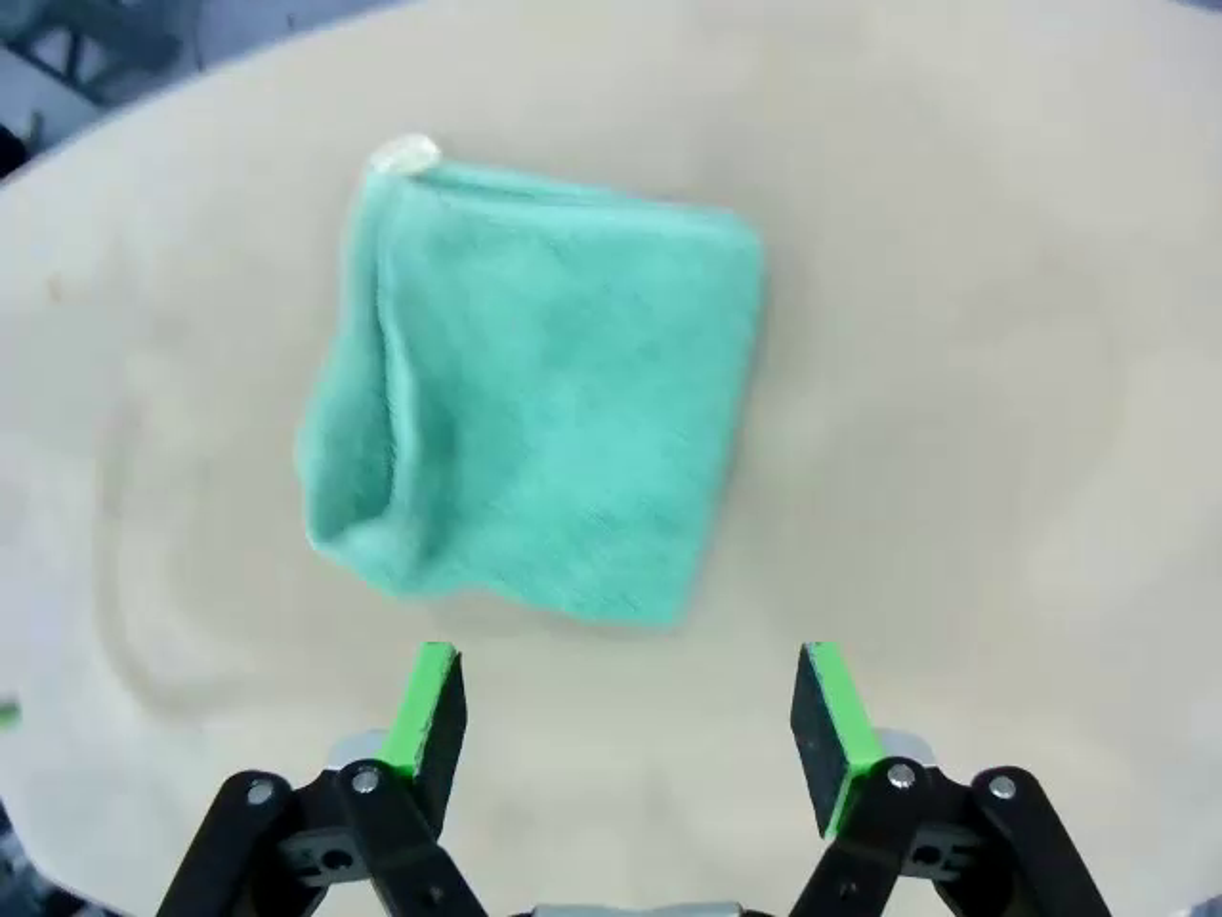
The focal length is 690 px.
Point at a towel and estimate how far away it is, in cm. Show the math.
Pixel: (537, 392)
Edges: (484, 590), (572, 185)
Apparent size = √((572 - 484)² + (590 - 185)²) = 414 px
Physical size ≈ 17.6 cm
Depth = focal length · physical size / apparent size = 690 · 17.6 / 414 = 29.3 cm
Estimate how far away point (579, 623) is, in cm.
31.0
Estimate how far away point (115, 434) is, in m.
0.333
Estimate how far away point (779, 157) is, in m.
0.270
